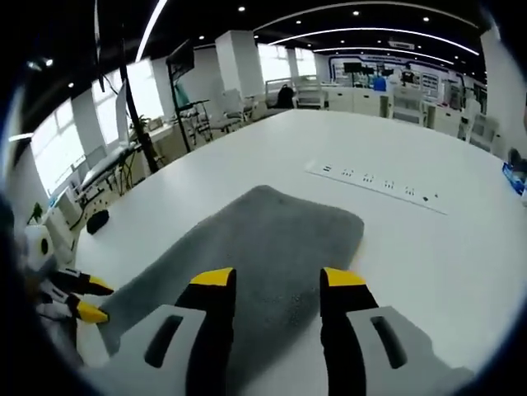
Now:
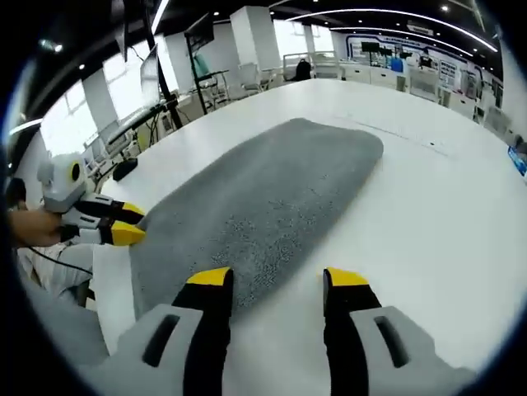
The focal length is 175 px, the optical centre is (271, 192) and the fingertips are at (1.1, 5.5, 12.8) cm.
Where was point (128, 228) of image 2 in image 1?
[92, 310]
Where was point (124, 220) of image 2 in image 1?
[92, 293]
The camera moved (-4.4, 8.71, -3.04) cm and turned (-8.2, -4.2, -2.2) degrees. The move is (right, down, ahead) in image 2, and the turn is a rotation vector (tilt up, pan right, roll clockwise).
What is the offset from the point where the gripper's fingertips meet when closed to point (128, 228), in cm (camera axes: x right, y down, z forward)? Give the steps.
Same point in image 1: (92, 310)
Lens distortion: too large to triangulate
Estimated depth: about 15.2 cm
Right of the camera: about -17.0 cm
Down from the camera: about 4.2 cm
Offset = (right, down, depth) - fingertips = (-17.0, 4.2, 15.2) - (1.1, 5.5, 12.8) = (-18.1, -1.3, 2.4) cm
Between the fingers? no
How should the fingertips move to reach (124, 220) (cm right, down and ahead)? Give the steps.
Same point in image 1: (92, 293)
Lens distortion: too large to triangulate
Estimated depth: about 18.4 cm
Right of the camera: about -21.5 cm
Down from the camera: about 4.1 cm
Offset = (right, down, depth) - fingertips = (-21.5, 4.1, 18.4) - (1.1, 5.5, 12.8) = (-22.6, -1.4, 5.6) cm
Between the fingers? no
